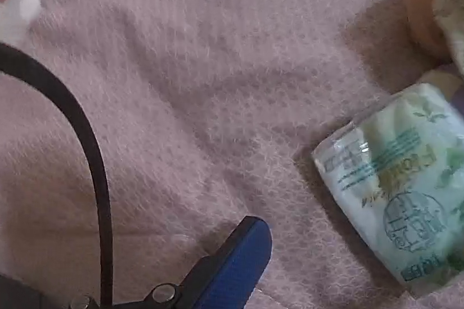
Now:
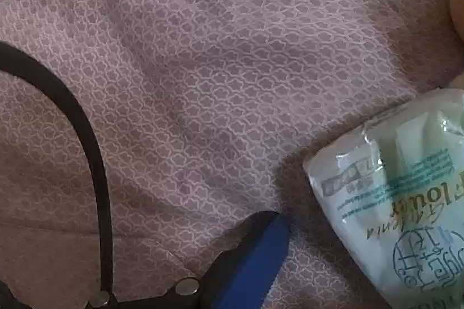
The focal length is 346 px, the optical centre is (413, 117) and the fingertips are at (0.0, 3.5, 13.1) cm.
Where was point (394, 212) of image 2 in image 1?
[381, 183]
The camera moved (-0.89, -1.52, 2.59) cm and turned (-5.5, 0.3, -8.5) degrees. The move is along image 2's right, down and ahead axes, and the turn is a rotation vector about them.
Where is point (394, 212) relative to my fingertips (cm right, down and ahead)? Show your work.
Same point in image 1: (381, 183)
Lens distortion: small
With the camera's turn undone = (381, 183) rotated by (5.5, -0.3, 8.5) degrees = (373, 144)
Parallax in y = 144 - 212 = -68 px
Pixels from centre = 144 - 117 = 27 px
Depth = (focal length * move down - pixels from centre * move ahead) / parallax = (346 * (-1.52) - 27 * 2.59) / (-68) = (-525.92 - 69.93) / (-68) = -595.85 / (-68) = 8.8 cm
Right of the camera = (x - centre x) * depth / focal length = (394 - 413) * 8.8 / 346 = -0.5 cm
Down from the camera = (y - centre y) * depth / focal length = (212 - 117) * 8.8 / 346 = 2.4 cm
Offset = (right, down, depth) - fingertips = (-0.5, 2.4, 8.8) - (0.0, 3.5, 13.1) = (-0.5, -1.1, -4.3) cm
If I closed now, would that point be between the fingertips? no
